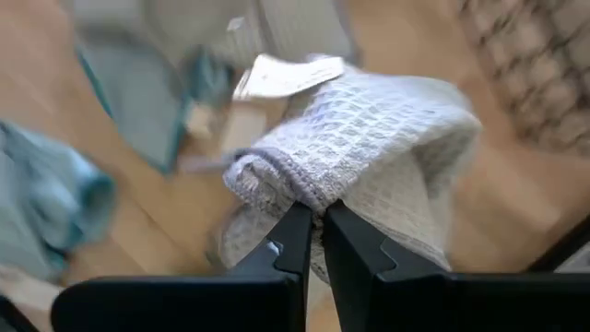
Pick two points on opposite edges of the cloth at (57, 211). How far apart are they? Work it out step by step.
True size ≈ 13.4 cm
Edge pixels: (57, 142), (57, 276)
Size in the image = 276 − 142 = 134 px
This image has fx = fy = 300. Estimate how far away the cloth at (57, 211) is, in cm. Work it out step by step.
Distance from the camera = focal length × true size ÷ size in the image = 300 × 13.4 ÷ 134 = 30.0 cm
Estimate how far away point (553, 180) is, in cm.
24.8
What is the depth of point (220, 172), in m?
0.288
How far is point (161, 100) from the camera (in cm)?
27.7
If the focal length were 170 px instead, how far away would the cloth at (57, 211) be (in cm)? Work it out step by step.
Distance from the camera = focal length × true size ÷ size in the image = 170 × 13.4 ÷ 134 = 17.0 cm
